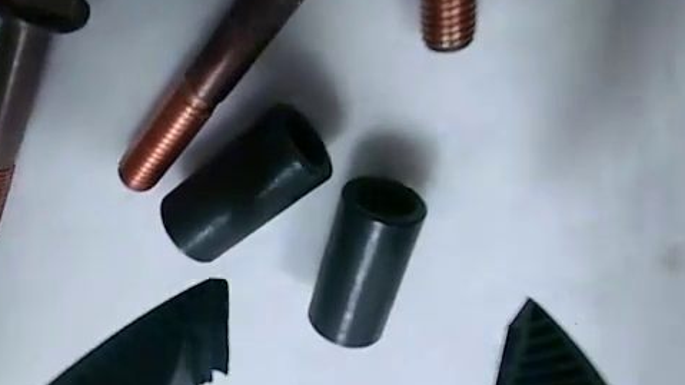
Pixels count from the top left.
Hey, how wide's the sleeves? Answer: 17 millimeters.
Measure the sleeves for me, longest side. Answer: 38 millimeters.
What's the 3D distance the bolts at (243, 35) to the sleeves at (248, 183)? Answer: 28 millimeters.
